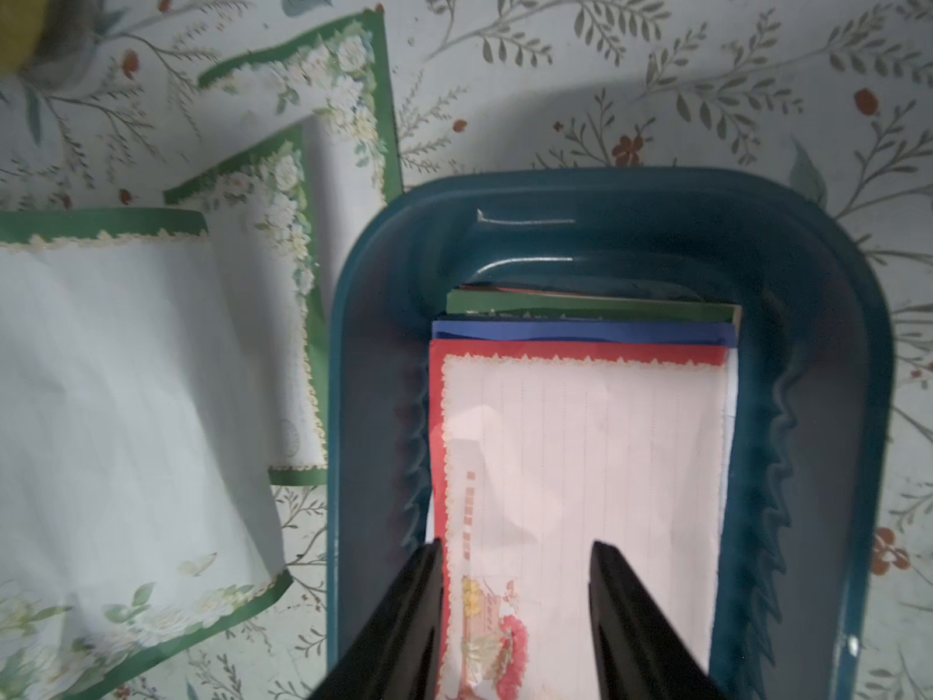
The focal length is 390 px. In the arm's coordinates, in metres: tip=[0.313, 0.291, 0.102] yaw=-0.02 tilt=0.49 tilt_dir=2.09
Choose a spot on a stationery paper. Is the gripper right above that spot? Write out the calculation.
Stationery paper: at (579, 460)
Going straight down, the gripper lands at: (569, 461)
Error right in the image ≈ 0.004 m
Error up in the image ≈ 0.000 m
Image right, in the arm's axes = (cos(yaw), sin(yaw)) = (cos(-0.02), sin(-0.02)) = (1.000, -0.020)
Image up, in the arm's axes = (-sin(yaw), cos(yaw)) = (0.020, 1.000)
Move = error right · image right + error up · image up = 0.004 · (1.000, -0.020) + 0.000 · (0.020, 1.000) = (0.004, 0.000) m
Goal = tip + move = (0.313, 0.291) + (0.004, 0.000) = (0.317, 0.291) m
Length of the move = √(0.004² + 0.000²) = 0.004 m
Lined up (within 0.02 m)? 0.004 < 0.02, so yes
